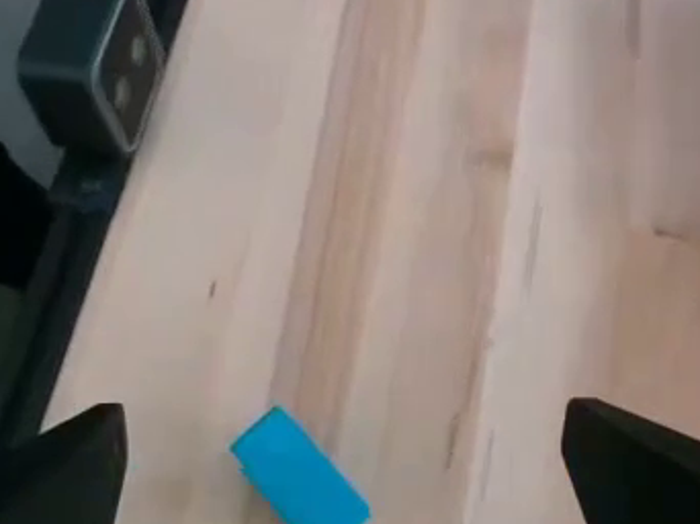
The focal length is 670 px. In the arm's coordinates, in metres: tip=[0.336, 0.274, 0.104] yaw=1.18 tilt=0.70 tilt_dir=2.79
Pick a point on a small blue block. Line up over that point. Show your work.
Small blue block: at (297, 479)
Spot straight below the gripper: (352, 481)
Offset right in the image ≈ -0.013 m
Offset up in the image ≈ 0.001 m
Image right, in the arm's axes = (cos(yaw), sin(yaw)) = (cos(1.18), sin(1.18)) = (0.381, 0.925)
Image up, in the arm's axes = (-sin(yaw), cos(yaw)) = (-0.925, 0.381)
Move = offset right × image right + offset up × image up = -0.013 × (0.381, 0.925) + 0.001 × (-0.925, 0.381) = (-0.006, -0.012) m
Goal = tip + move = (0.336, 0.274) + (-0.006, -0.012) = (0.330, 0.262) m
Distance to move = √((-0.006)² + (-0.012)²) = 0.013 m
Already lined up (within 0.02 m)? 0.013 < 0.02, so yes
